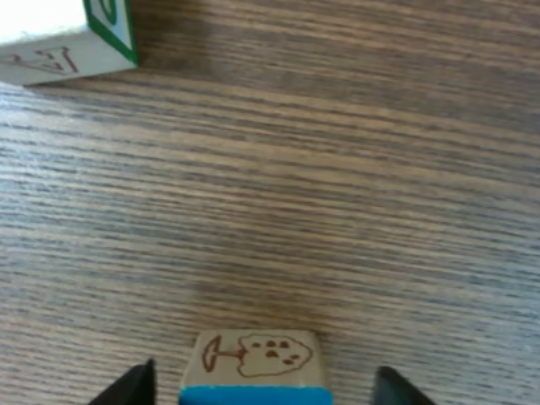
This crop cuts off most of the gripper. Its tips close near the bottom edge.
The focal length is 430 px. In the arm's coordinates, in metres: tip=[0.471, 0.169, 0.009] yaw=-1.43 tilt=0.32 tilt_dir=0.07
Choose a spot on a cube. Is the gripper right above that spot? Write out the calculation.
Cube: pixel (255, 395)
Where the gripper would land: (263, 386)
Offset right in the picture ≈ -0.001 m
Offset up in the picture ≈ 0.005 m (as if seen from straight overhead; perspective puts the point's pixel below the landing spot)
Picture right, in the arm's axes = (cos(yaw), sin(yaw)) = (cos(-1.43), sin(-1.43)) = (0.140, -0.990)
Picture up, in the arm's axes = (-sin(yaw), cos(yaw)) = (0.990, 0.140)
Move = offset right × picture right + offset up × picture up = -0.001 × (0.140, -0.990) + 0.005 × (0.990, 0.140) = (0.005, 0.002) m
Target = tip + move = (0.471, 0.169) + (0.005, 0.002) = (0.476, 0.171) m
Distance to move = √(0.005² + 0.002²) = 0.005 m
Lined up (within 0.02 m)? 0.005 < 0.02, so yes
